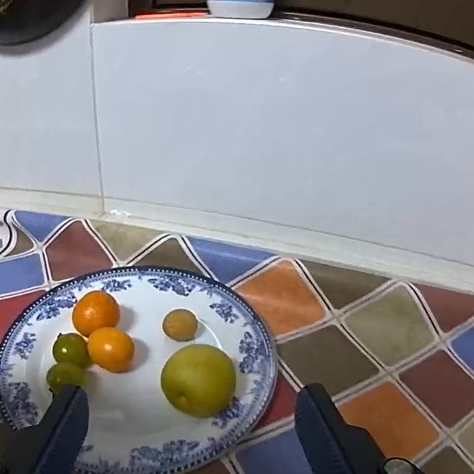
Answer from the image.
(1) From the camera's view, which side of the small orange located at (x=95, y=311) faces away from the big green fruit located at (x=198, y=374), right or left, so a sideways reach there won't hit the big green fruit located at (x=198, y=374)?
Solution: Left.
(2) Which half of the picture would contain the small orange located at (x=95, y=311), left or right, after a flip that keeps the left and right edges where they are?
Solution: Left.
